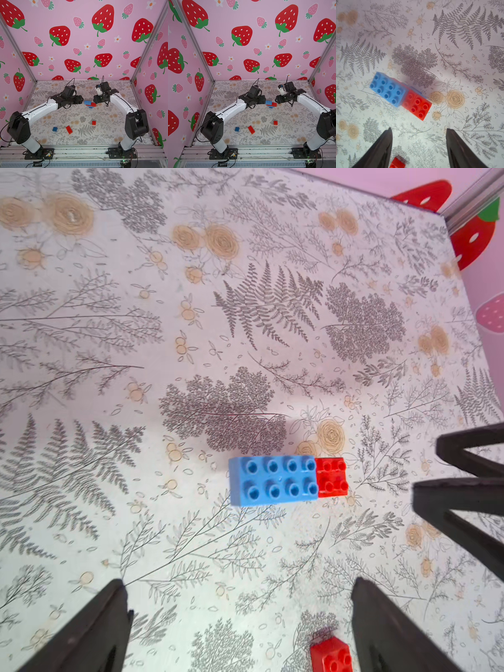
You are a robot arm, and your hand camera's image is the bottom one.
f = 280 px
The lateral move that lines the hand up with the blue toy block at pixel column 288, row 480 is 3.2 centimetres right.
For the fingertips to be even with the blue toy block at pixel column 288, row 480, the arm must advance 10.4 centimetres.
